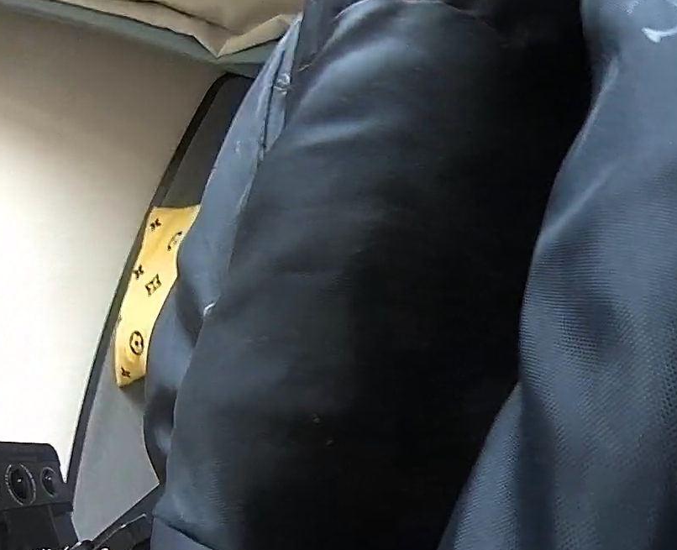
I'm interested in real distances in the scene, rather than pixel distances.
straight-line distance point (124, 19) to point (99, 308): 566 mm
point (99, 308) observed depth: 979 mm
camera range to point (52, 166): 1002 mm
point (5, 227) z distance from camera: 941 mm
point (135, 484) range from camera: 902 mm
straight-line distance point (42, 339) to point (136, 442): 291 mm
point (124, 19) distance to camera: 847 mm
point (42, 339) depth value: 930 mm
